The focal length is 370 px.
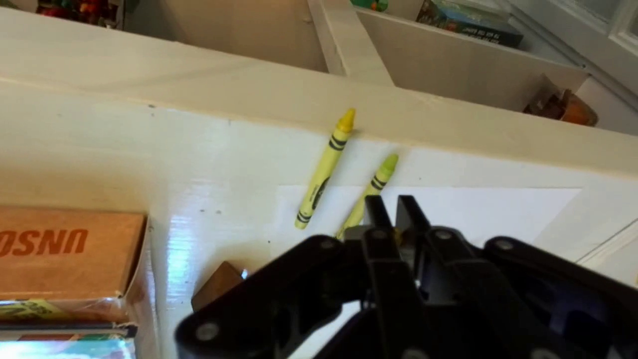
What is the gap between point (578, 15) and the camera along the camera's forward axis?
0.68 m

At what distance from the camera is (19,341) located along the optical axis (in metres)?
0.18

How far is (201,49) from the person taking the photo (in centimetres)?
20.9

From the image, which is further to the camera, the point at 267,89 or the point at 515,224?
the point at 515,224

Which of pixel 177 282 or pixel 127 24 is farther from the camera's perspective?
pixel 127 24

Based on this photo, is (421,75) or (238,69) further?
(421,75)

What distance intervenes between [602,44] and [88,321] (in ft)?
2.66

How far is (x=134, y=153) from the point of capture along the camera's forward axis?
18.2 centimetres

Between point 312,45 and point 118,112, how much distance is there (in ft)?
1.45

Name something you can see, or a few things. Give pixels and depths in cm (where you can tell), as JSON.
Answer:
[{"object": "yellow crayon", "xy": [397, 237]}, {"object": "worktop", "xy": [214, 164], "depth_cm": 19.5}]

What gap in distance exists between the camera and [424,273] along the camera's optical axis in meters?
0.13

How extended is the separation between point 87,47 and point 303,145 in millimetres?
116

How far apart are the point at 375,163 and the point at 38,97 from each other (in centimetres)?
16.4

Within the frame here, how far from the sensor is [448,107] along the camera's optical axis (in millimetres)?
250

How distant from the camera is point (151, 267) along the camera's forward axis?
0.818 ft

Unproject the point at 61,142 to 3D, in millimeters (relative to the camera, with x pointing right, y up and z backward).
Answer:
(-122, 18, -172)

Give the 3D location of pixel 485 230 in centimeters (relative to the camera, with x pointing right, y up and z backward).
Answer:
(12.6, -3.8, -28.3)

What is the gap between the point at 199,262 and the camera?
25.7 cm
